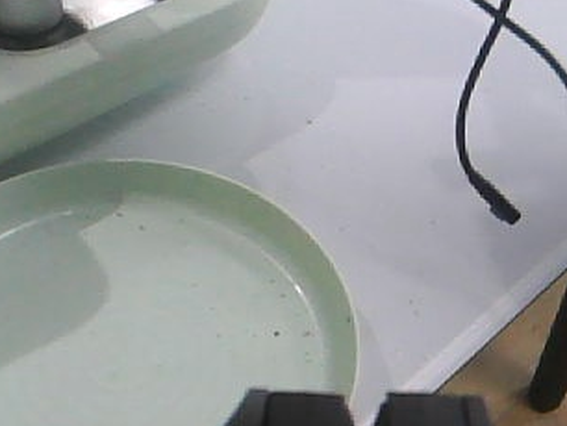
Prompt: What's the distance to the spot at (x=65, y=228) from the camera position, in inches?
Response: around 16 inches

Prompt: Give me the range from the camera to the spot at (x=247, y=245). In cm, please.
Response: around 41 centimeters

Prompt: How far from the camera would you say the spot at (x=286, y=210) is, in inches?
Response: around 16 inches

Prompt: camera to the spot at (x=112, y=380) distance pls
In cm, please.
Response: around 36 centimeters

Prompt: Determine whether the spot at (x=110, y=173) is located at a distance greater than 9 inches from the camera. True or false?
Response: true

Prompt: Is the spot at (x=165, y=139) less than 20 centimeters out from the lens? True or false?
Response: false

